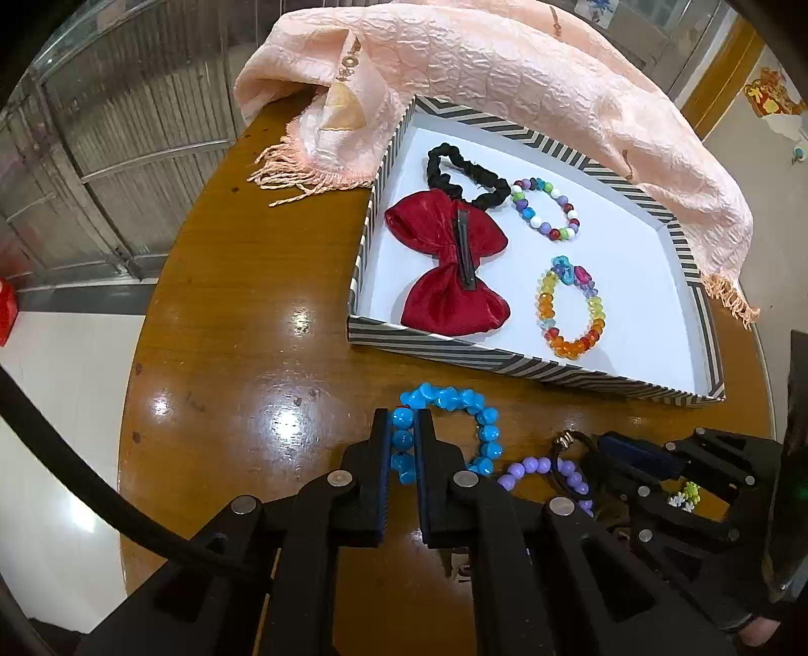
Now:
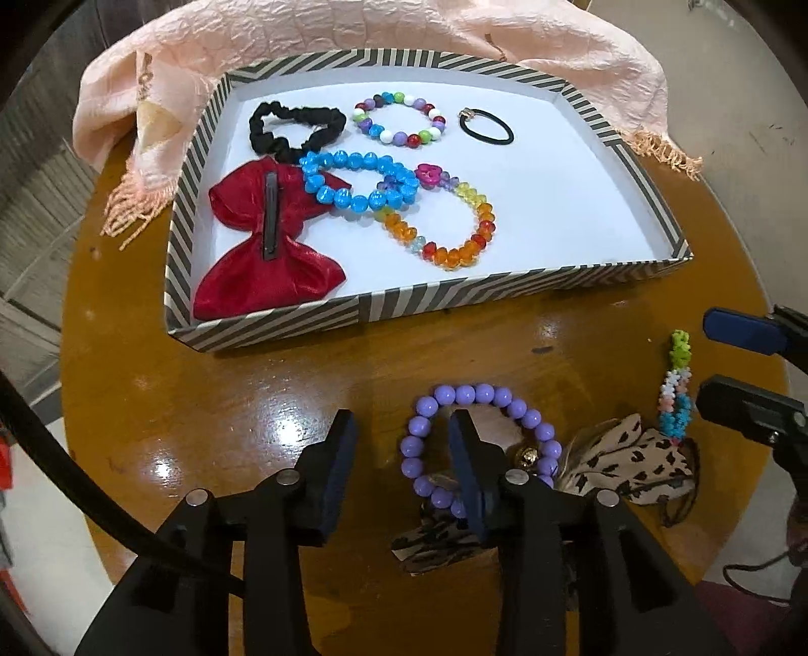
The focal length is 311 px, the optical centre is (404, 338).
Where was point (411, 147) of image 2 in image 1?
[550, 238]
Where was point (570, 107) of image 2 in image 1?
[670, 240]
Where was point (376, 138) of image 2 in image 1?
[527, 219]
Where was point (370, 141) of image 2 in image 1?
[522, 220]
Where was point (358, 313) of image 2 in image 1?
[498, 364]
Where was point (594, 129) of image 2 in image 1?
[683, 267]
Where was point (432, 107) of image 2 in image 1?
[572, 208]
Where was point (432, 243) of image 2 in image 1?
[556, 329]
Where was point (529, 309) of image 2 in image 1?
[599, 403]
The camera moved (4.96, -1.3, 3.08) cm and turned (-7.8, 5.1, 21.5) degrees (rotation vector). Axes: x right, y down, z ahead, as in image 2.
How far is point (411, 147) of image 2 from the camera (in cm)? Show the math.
In image 1: (550, 238)
Lens distortion: too large to triangulate
Estimated depth: about 17.8 cm
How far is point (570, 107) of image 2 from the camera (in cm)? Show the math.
In image 1: (670, 240)
Lens distortion: too large to triangulate
Estimated depth: about 21.9 cm
